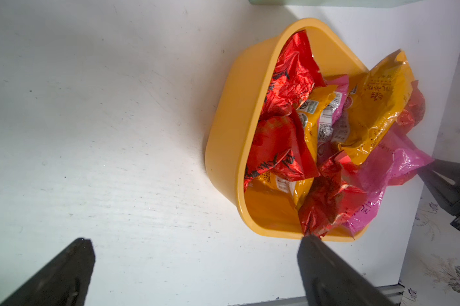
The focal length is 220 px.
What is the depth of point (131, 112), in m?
0.17
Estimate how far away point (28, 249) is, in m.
0.15
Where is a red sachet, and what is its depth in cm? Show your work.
Pixel: (336, 198)
Endpoints: (301, 225), (357, 169)
Apparent span = sqrt((357 - 301)^2 + (225 - 169)^2) = 79 px
Actual span ≈ 7.0 cm
Distance from the camera = focal length * actual span / apparent span = 220 * 7.0 / 79 = 19.5 cm
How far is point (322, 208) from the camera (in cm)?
18.8
